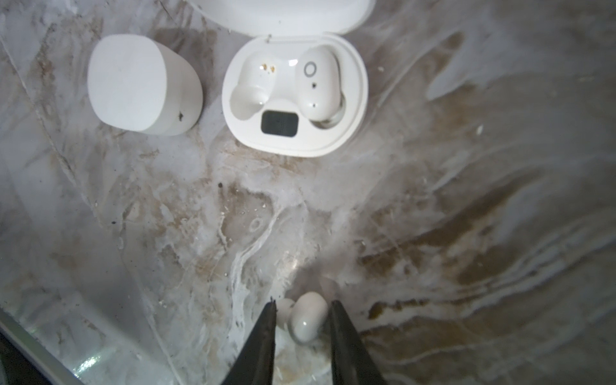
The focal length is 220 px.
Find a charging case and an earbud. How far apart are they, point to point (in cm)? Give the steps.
Charging case: pixel (289, 27), depth ≈ 7.8 cm
Earbud: pixel (317, 72), depth ≈ 6.8 cm
Difference across the image ≈ 2.3 cm
Depth difference = 7.8 − 6.8 = 1.0 cm
Total distance = √(difference across the image² + depth difference²) = √(2.3² + 1.0²) = 2.5 cm
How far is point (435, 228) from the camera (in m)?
0.08
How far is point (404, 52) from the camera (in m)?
0.08
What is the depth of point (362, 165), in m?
0.09
